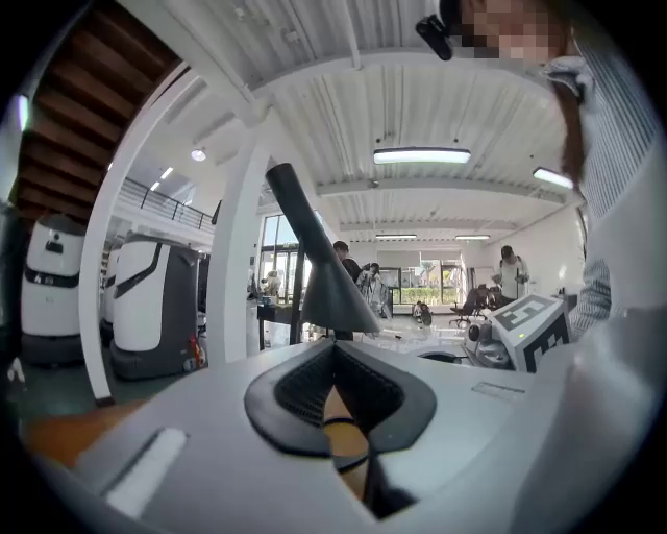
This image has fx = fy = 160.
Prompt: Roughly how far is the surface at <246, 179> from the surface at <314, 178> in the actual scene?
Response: Roughly 1.71 m

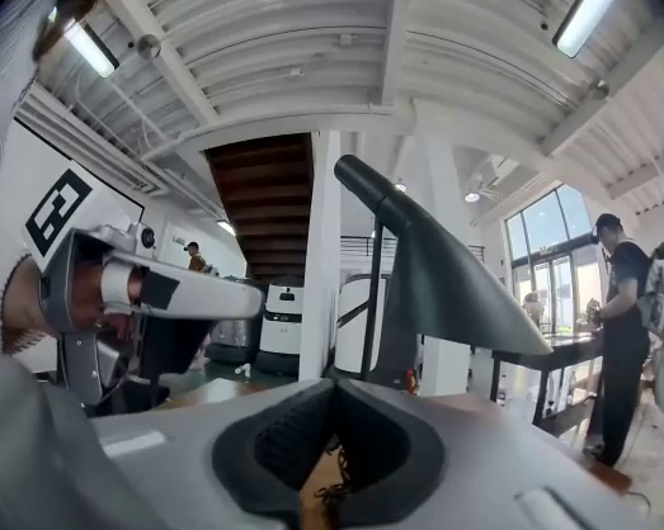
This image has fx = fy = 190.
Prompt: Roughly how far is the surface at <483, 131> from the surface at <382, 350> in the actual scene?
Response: Roughly 2.27 m

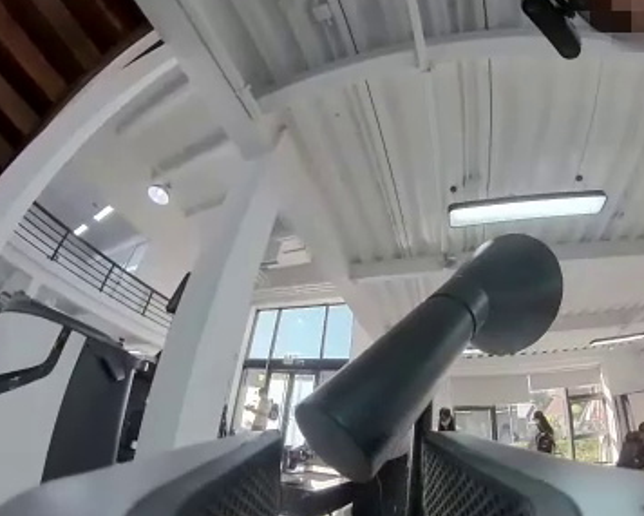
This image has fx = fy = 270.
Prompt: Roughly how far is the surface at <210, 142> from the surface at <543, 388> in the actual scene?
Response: Roughly 8.73 m

